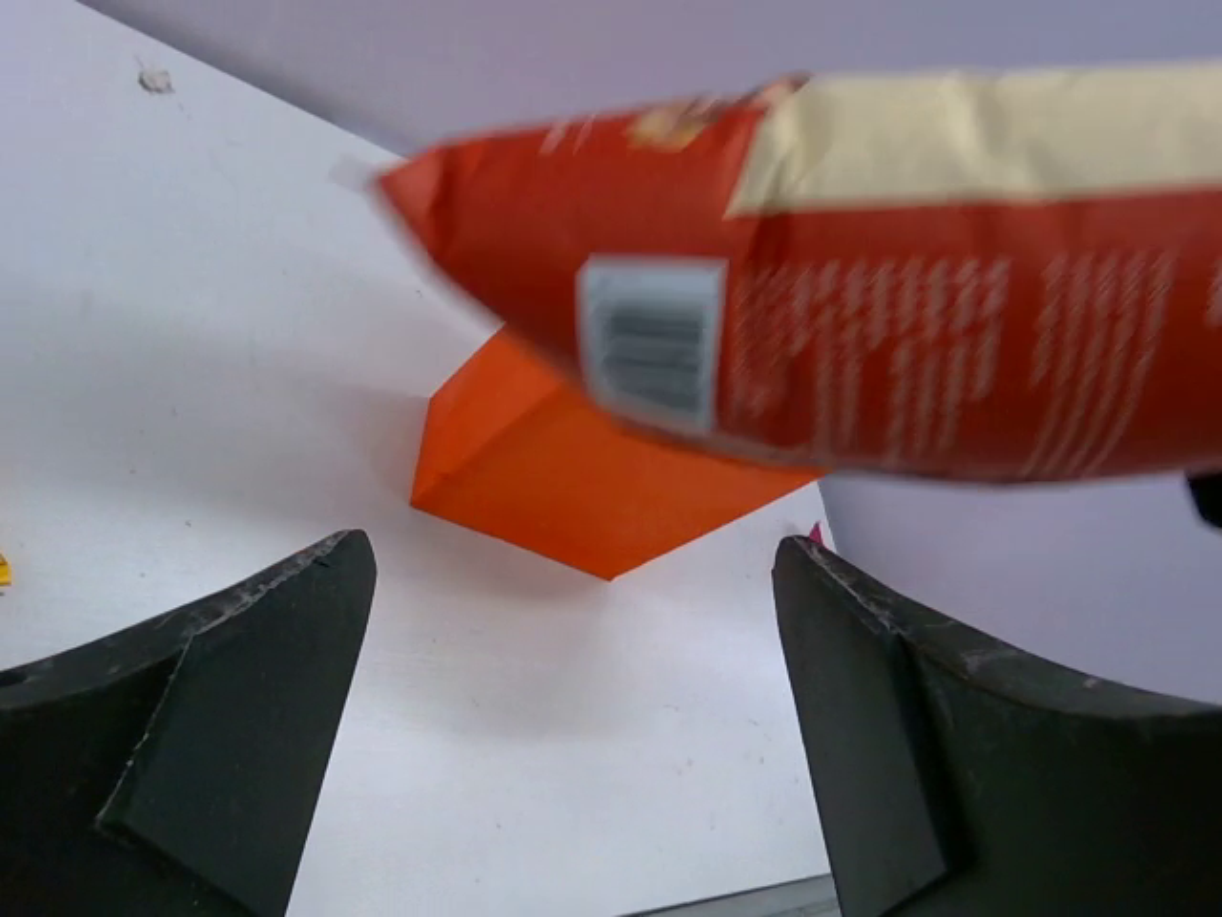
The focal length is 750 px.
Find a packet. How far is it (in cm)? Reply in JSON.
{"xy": [930, 276], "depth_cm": 16.0}
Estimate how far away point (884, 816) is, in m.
0.092
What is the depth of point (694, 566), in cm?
78.4
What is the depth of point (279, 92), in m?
0.704
